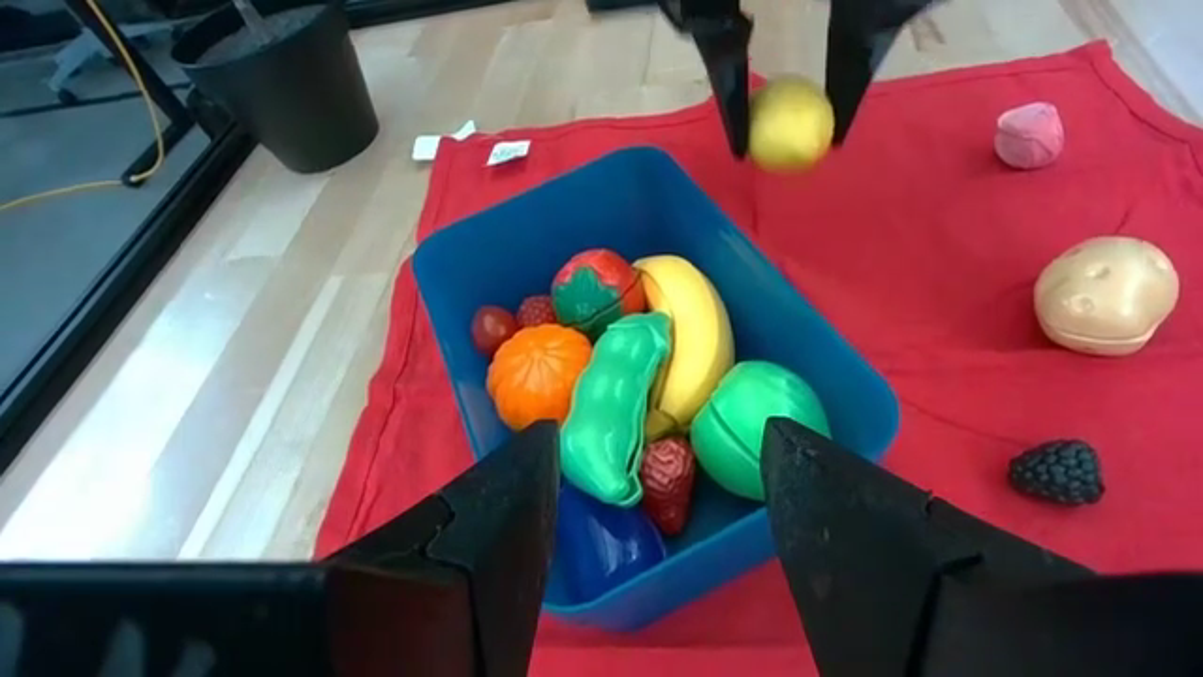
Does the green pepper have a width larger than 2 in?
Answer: No.
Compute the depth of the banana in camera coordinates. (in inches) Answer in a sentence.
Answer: The depth is 10.2 in.
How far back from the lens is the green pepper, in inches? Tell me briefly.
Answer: Looks like 8.6 in.
